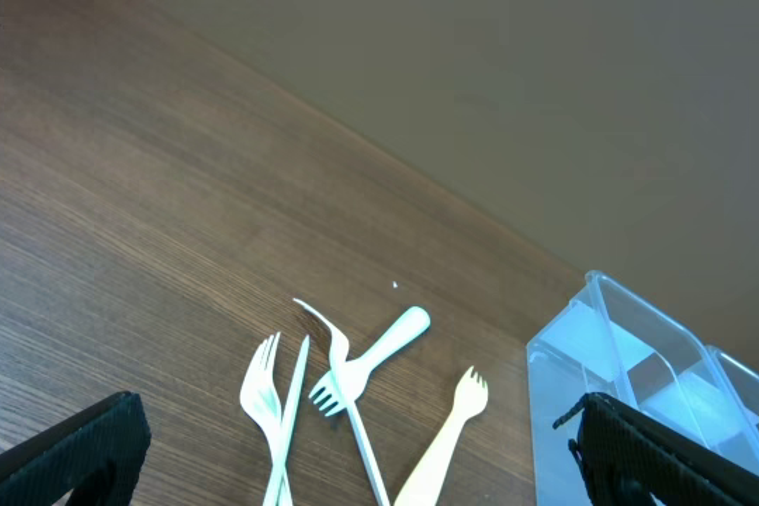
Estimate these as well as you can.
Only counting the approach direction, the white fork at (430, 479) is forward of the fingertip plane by 0.126 m.
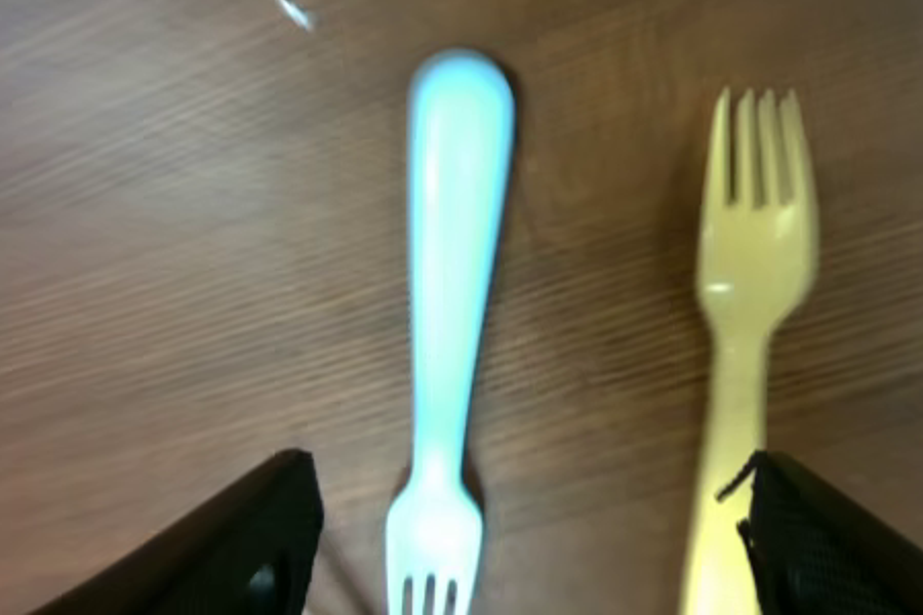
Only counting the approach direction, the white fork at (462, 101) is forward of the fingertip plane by 0.087 m.
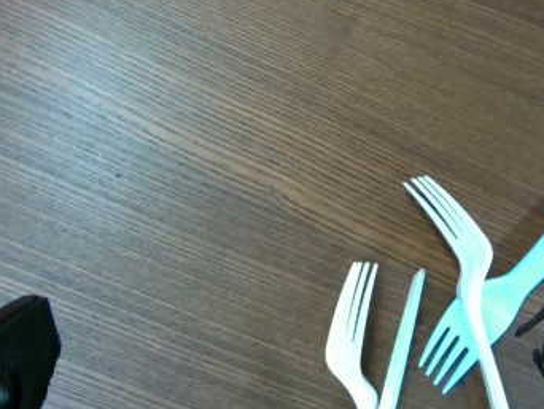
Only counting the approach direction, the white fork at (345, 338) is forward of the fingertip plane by 0.095 m.
